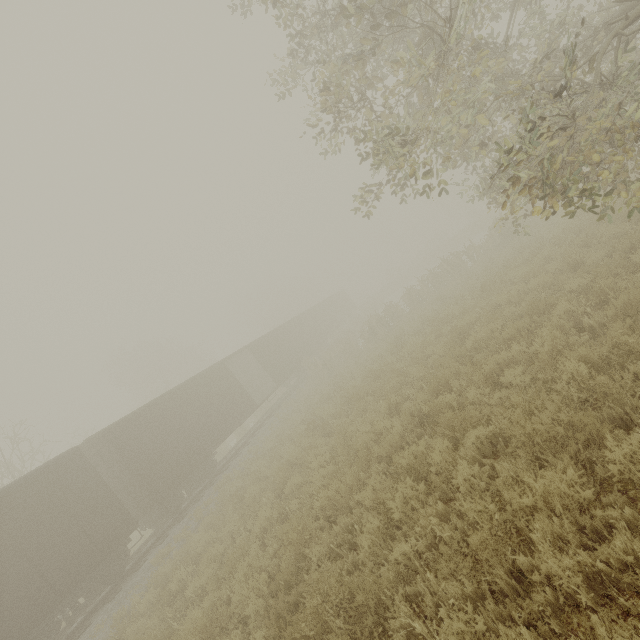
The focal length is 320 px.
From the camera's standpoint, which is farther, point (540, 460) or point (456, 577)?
point (540, 460)

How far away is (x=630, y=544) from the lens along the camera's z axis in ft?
8.93

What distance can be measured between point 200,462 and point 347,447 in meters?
9.19

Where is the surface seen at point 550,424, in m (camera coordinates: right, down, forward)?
(3.09, 1.40, 4.29)

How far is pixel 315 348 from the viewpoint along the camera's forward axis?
100 ft

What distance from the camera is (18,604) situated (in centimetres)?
855

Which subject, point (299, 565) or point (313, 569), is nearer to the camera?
point (313, 569)

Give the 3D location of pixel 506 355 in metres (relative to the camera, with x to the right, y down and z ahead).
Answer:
(3.94, 0.75, 6.76)

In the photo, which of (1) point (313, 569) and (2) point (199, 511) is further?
(2) point (199, 511)

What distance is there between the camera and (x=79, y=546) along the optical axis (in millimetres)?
10086

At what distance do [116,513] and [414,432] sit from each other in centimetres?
1106

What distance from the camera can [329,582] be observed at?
183 inches

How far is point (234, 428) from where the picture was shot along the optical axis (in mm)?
17328

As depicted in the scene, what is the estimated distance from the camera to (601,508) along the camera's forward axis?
346 centimetres

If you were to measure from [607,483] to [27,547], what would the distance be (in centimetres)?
1385

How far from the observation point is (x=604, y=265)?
6.88m

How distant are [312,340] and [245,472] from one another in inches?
675

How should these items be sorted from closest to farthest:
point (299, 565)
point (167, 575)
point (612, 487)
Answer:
point (612, 487) → point (299, 565) → point (167, 575)

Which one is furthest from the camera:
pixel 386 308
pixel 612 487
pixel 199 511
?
pixel 386 308

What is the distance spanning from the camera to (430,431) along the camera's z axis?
7055 mm

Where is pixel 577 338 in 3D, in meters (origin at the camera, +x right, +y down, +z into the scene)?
(4.76, 0.34, 5.91)
